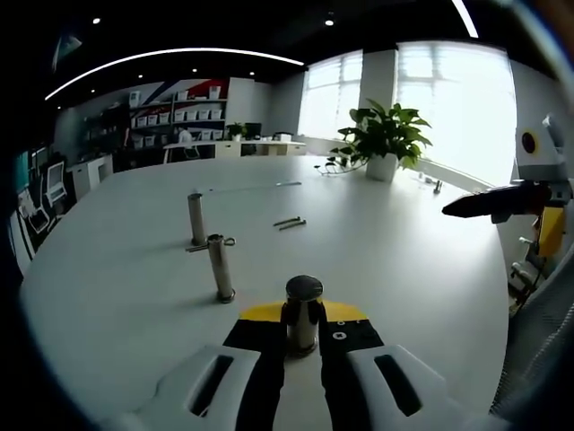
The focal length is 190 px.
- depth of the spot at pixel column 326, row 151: 3.471 m.
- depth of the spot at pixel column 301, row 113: 3.999 m.
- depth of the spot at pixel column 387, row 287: 0.185 m.
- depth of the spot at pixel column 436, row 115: 1.628 m.
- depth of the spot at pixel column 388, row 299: 0.169 m.
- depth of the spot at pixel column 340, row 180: 0.642 m.
